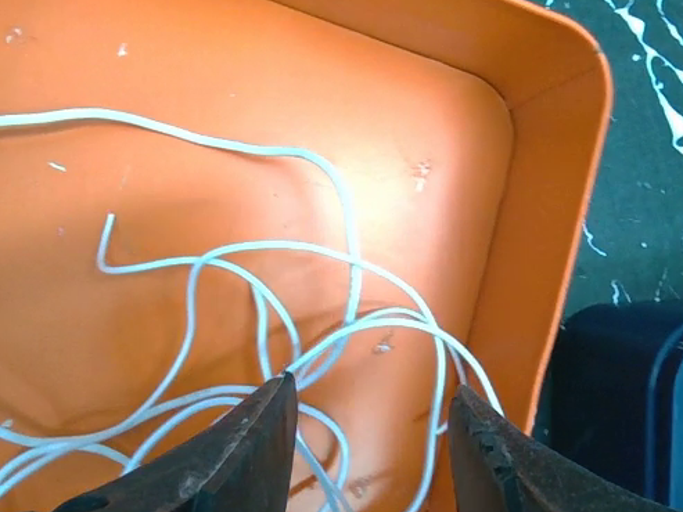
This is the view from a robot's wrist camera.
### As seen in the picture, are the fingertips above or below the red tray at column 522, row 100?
Below.

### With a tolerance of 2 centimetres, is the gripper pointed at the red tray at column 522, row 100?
No.

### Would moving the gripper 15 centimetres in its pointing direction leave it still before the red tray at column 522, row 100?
No.

